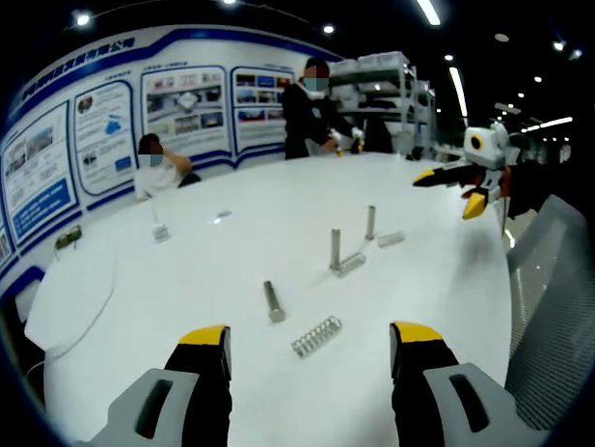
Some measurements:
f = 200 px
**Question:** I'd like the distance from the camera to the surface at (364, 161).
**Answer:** 1.148 m

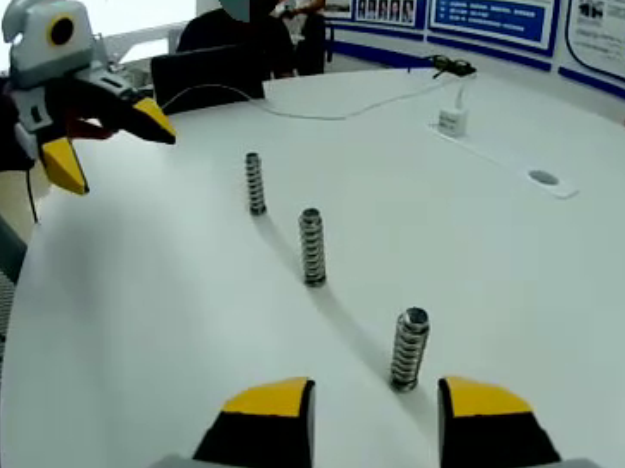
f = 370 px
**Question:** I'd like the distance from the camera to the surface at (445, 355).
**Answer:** 0.200 m

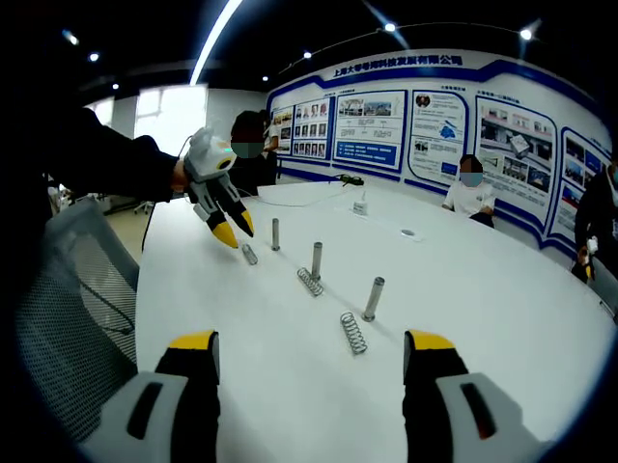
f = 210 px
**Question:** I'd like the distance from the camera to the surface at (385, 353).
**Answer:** 0.178 m

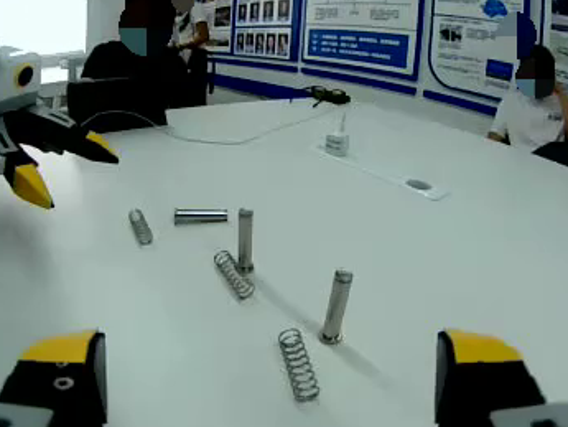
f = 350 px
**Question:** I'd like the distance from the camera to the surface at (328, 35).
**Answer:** 2.584 m

